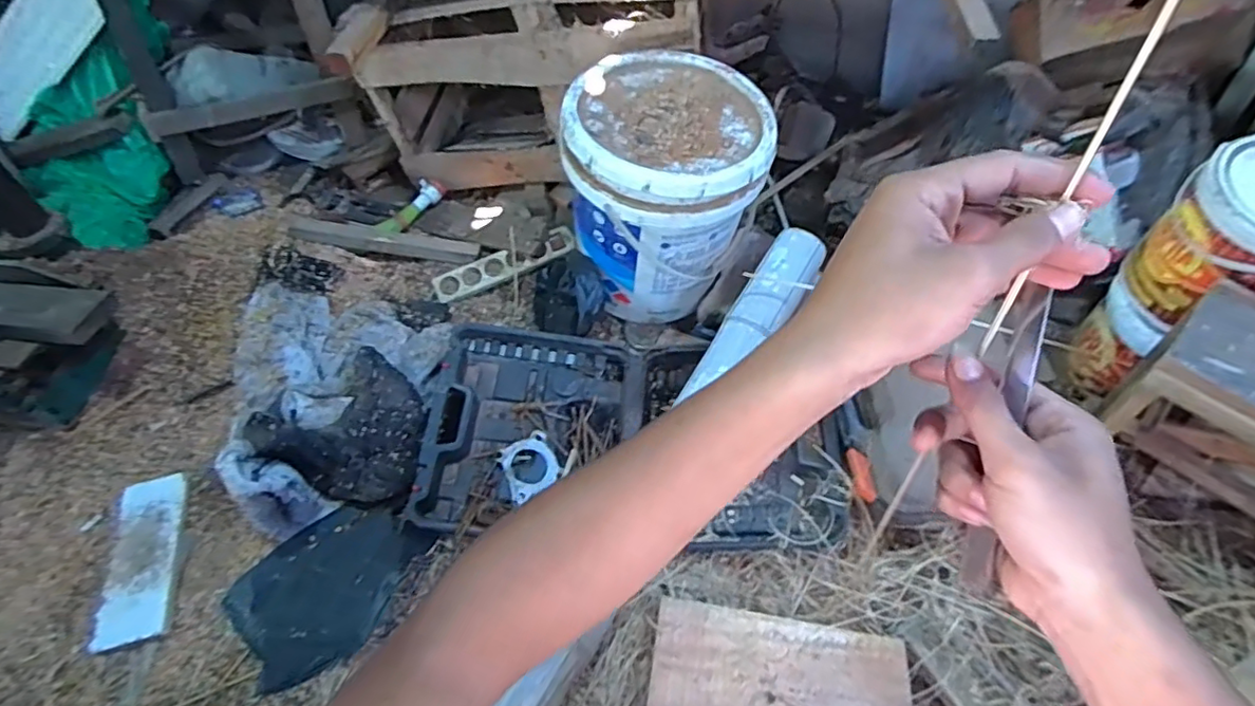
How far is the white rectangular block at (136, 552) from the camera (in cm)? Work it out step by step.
Opposite edges: (161, 476), (125, 646)
Real size ≈ 22.8 cm
Size in pixels = √((161 − 125)² + (646 − 476)²) = 174 px
Focal length ≈ 620 px
Distance = focal length × real size / size in pixels = 620 × 22.8 / 174 = 81.2 cm
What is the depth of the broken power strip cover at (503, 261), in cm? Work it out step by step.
Opposite edges: (433, 294), (574, 237)
Real size ≈ 28.2 cm
Size in pixels = √((574 − 433)² + (294 − 237)²) = 152 px
Distance = focal length × real size / size in pixels = 620 × 28.2 / 152 = 115.0 cm
